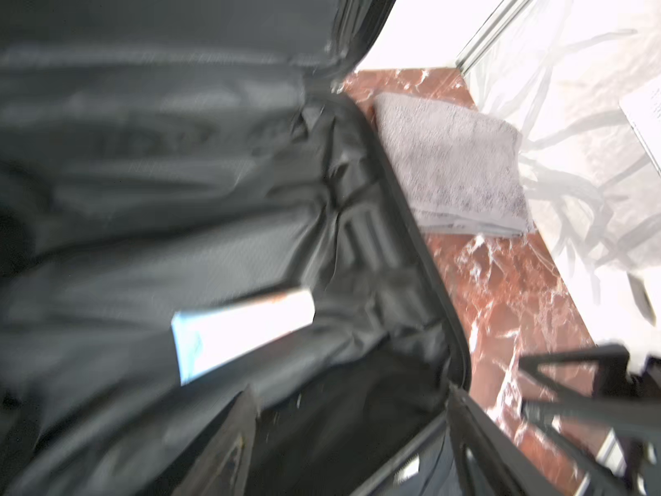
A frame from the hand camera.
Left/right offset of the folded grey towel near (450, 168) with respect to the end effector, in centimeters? 16.6 cm to the right, more or less.
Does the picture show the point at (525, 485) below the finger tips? Yes.
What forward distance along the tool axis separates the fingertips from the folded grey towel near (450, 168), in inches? Something like 15.6 in.
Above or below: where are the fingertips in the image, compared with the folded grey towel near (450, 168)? The fingertips appear below the folded grey towel near (450, 168) in the image.
